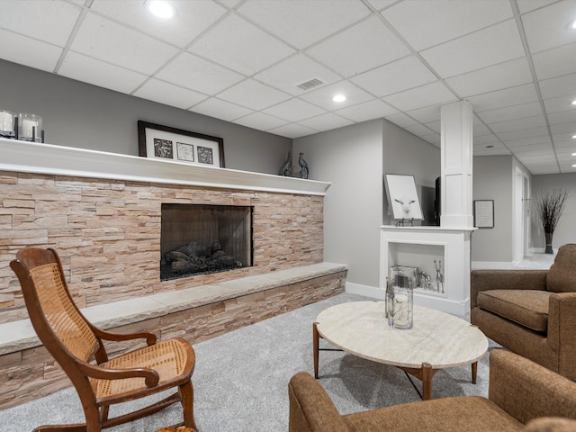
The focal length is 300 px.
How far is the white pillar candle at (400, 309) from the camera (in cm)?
196.8
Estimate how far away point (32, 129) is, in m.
2.393
